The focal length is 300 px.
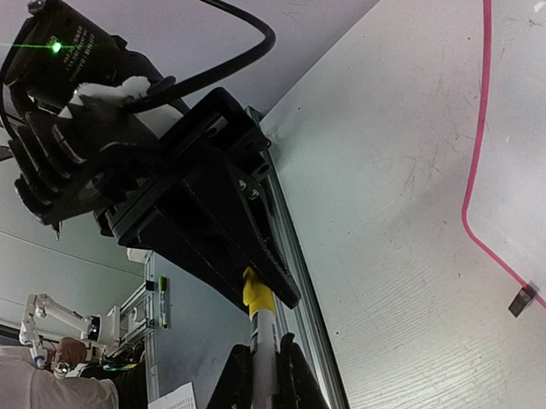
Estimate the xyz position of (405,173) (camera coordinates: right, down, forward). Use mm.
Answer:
(170, -39, 364)

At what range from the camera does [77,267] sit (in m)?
1.466

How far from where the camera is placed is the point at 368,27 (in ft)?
1.660

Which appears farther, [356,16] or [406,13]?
[356,16]

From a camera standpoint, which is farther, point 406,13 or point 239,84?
point 239,84

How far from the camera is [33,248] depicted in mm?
1296

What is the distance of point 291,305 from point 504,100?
0.629ft

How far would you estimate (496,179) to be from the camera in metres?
0.195

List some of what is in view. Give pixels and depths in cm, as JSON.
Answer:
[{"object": "cap", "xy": [255, 295], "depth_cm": 12.7}, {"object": "white barrel", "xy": [262, 332], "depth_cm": 10.1}]

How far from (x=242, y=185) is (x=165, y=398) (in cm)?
69.9

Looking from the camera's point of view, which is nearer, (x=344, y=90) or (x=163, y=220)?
(x=163, y=220)

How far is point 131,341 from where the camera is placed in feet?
2.891

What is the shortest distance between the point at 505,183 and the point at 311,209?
0.312 m

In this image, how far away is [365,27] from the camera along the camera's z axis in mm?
511

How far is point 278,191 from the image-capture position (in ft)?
1.795

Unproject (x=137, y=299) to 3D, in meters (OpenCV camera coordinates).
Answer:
(-0.423, 0.300, 0.857)

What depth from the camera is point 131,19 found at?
462 millimetres

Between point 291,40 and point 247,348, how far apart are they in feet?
2.046
